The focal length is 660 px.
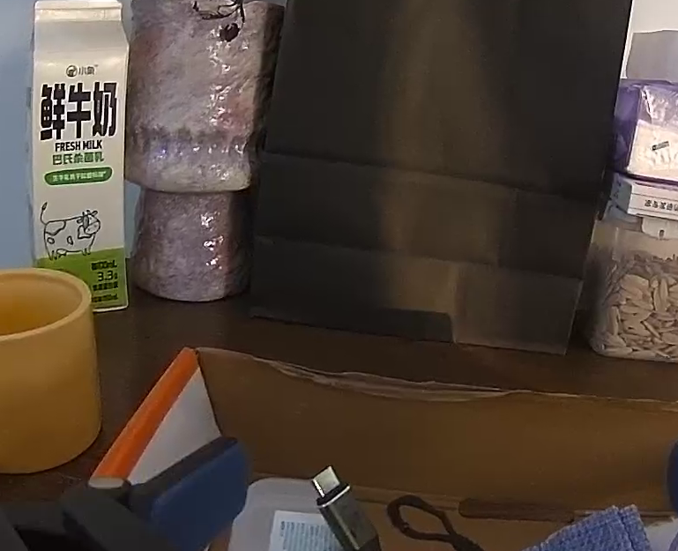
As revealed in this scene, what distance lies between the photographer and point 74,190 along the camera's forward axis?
459 millimetres

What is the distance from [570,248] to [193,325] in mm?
295

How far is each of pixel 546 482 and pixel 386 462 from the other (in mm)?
79

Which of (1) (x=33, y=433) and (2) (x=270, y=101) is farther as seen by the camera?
(2) (x=270, y=101)

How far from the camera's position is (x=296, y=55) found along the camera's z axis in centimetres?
47.3

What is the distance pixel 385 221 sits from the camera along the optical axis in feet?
1.640

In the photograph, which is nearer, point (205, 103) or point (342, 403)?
point (342, 403)

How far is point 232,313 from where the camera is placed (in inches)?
20.81

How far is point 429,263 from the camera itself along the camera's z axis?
503mm

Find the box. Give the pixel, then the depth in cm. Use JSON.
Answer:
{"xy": [509, 429], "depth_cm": 29.2}

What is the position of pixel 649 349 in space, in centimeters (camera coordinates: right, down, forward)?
(25.3, 6.2, 49.5)

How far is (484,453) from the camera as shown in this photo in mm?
297

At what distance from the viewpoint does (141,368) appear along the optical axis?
1.397ft

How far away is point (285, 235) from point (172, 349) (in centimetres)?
12.5

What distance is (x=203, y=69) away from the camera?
18.44 inches

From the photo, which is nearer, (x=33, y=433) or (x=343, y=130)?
(x=33, y=433)

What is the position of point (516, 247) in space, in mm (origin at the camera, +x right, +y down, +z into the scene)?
(134, -22, 489)

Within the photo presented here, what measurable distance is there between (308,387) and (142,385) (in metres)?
0.157
